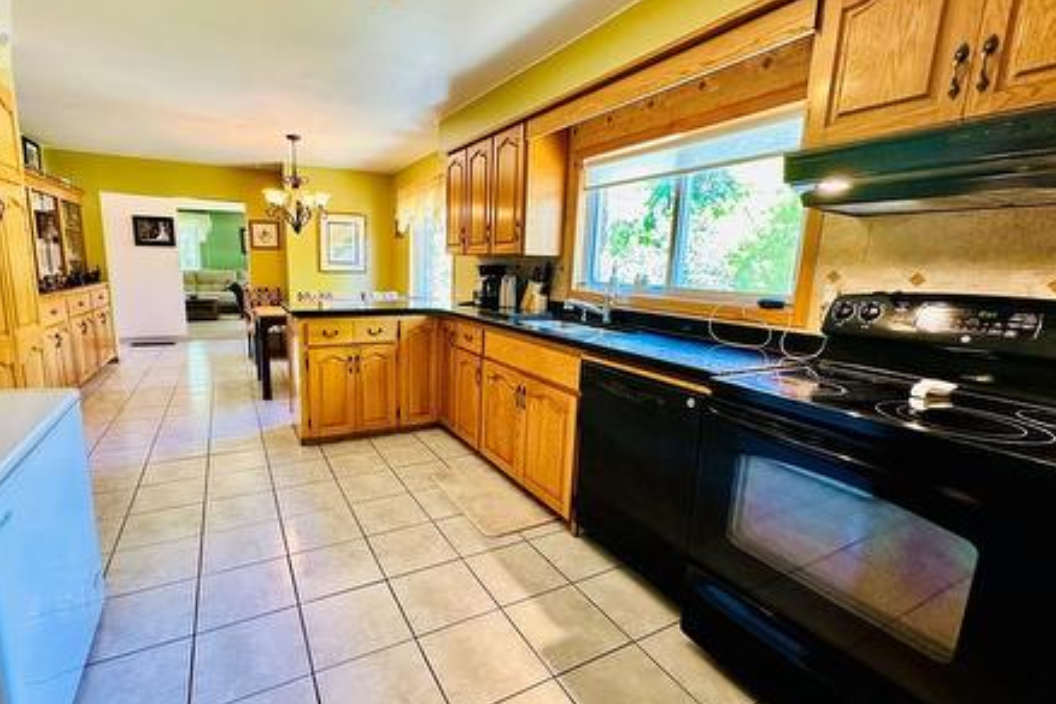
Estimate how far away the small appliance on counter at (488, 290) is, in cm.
367.4
